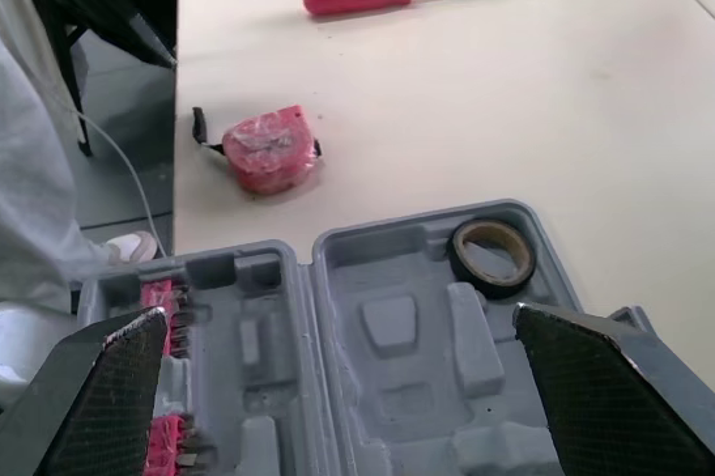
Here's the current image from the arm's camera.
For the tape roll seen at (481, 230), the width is 4.4 cm.
